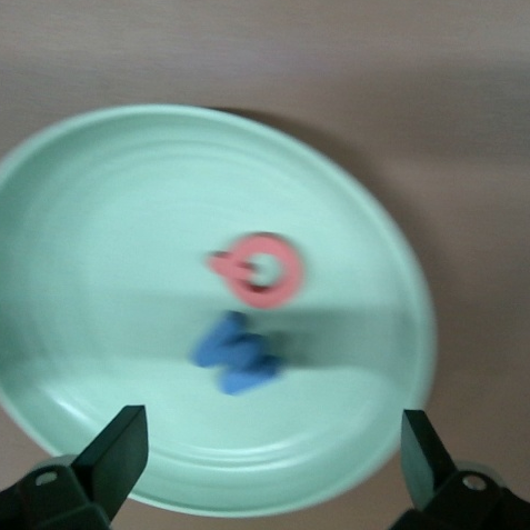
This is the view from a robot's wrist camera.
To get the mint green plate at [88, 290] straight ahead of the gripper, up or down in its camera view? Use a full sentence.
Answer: In the camera picture, the jaws need to travel toward the mint green plate by going up.
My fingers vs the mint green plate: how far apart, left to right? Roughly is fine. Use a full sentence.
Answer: For the fingers to line up with the mint green plate, the hand should shift 9 cm left.
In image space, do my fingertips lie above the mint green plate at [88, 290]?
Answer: No.
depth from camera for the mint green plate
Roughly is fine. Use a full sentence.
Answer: From where the picture was taken, the mint green plate is about 20 cm away.
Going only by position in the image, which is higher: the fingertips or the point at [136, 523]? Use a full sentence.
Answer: In the image, the fingertips appear higher than the point at [136, 523].
